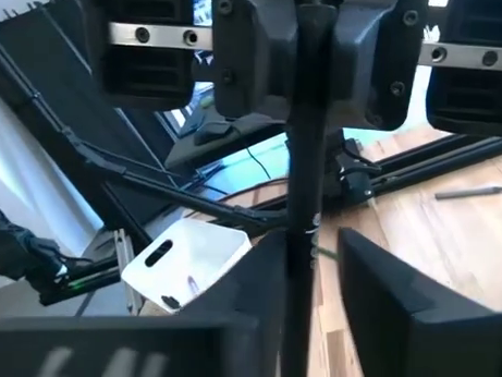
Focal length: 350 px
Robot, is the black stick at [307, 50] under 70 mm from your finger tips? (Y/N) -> Y
